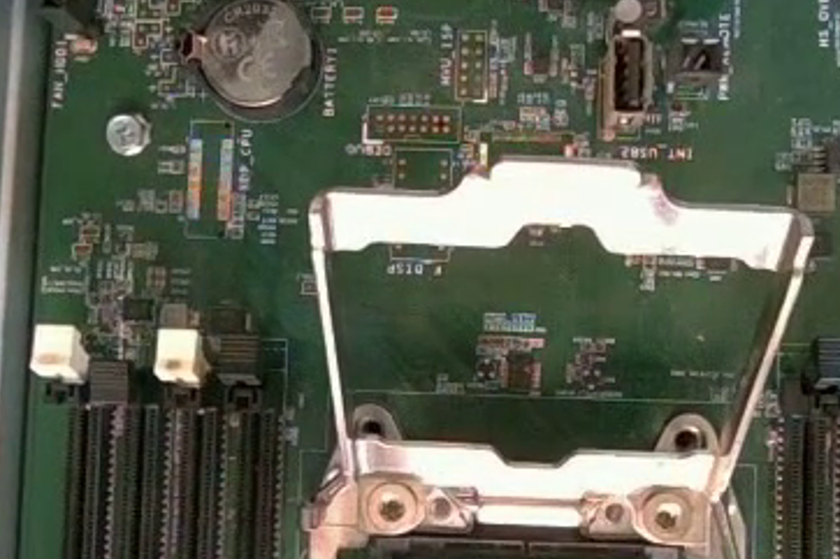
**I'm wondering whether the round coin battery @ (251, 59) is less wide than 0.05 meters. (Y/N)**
Y.

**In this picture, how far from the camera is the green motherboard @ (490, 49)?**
I'd say 16.6 centimeters.

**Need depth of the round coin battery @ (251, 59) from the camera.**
Approximately 16.2 centimeters.

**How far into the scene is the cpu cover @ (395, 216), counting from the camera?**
16.2 centimeters from the camera.

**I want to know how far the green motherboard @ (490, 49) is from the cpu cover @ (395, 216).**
That's roughly 3.5 centimeters.

